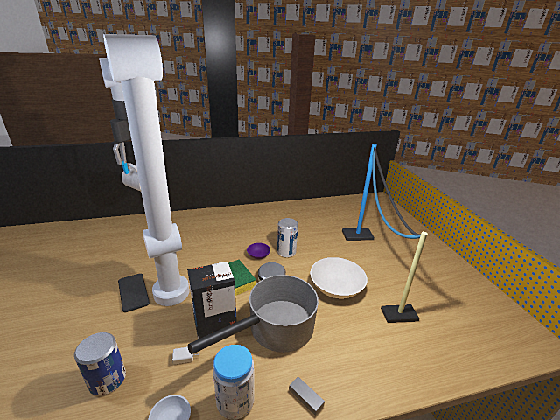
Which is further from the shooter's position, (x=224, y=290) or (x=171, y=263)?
(x=171, y=263)

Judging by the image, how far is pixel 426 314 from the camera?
0.884 meters

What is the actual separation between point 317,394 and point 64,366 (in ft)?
1.847

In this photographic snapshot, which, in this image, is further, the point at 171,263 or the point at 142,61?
the point at 171,263

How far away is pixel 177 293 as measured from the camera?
87.3cm

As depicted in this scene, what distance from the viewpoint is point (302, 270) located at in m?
1.026

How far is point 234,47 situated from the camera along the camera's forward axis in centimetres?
193.5

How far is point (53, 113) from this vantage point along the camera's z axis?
1551mm

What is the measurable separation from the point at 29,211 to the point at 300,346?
1.105 m

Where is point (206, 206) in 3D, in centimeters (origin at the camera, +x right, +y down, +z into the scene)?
(-31.3, -1.3, 135.4)

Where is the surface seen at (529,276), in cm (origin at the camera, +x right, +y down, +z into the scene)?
(69.3, 18.6, 88.8)

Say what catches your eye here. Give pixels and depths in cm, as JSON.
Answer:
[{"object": "can", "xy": [287, 237], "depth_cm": 103.7}, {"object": "phone", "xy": [133, 292], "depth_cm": 90.6}, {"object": "bowl", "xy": [338, 277], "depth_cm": 99.6}, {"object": "block", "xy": [306, 395], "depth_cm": 65.9}]

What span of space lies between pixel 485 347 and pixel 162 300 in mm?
837

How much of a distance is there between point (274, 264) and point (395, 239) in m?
0.499

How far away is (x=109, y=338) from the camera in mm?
655

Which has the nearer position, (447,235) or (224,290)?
(224,290)

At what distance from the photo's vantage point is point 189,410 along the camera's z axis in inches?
24.45

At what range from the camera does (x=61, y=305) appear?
86.6cm
